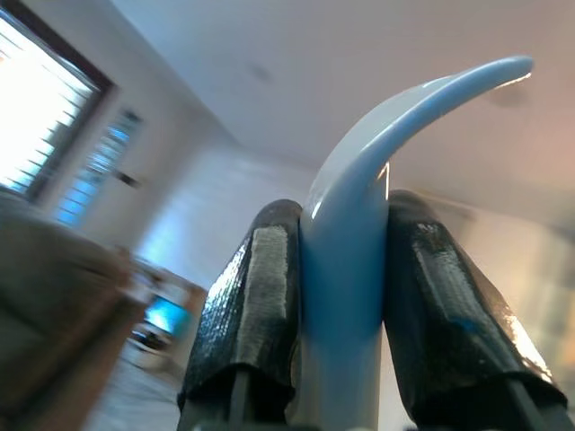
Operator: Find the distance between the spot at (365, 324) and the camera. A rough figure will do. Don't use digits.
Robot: eighty-one millimetres
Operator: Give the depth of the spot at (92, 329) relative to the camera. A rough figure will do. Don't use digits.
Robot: eight hundred thirty-five millimetres
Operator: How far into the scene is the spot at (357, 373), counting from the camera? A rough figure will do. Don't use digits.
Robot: eighty-five millimetres
